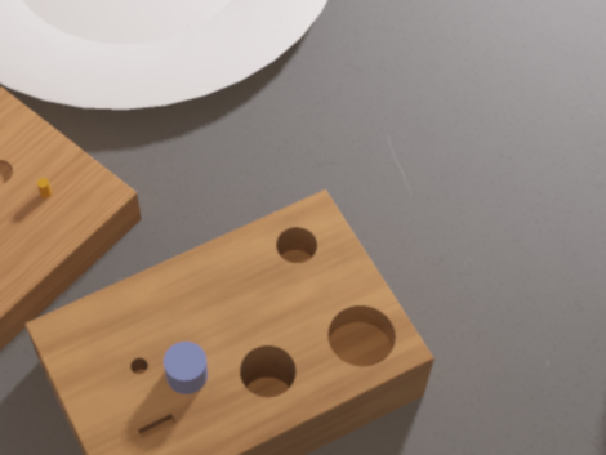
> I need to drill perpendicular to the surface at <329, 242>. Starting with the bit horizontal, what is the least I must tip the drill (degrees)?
approximately 90°
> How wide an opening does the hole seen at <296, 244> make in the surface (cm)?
approximately 1.9 centimeters
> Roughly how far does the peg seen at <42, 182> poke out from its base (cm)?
approximately 1.0 centimeters
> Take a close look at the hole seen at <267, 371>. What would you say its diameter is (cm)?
approximately 2.5 centimeters
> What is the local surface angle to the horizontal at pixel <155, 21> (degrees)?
approximately 0°
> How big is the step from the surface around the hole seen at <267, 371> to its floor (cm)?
approximately 3.5 centimeters
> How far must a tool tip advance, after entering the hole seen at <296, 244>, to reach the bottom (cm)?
approximately 2.2 centimeters
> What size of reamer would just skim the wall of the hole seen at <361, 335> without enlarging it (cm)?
approximately 3.0 centimeters
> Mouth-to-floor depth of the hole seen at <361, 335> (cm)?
approximately 1.7 centimeters
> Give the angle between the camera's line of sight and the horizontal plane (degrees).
approximately 60°
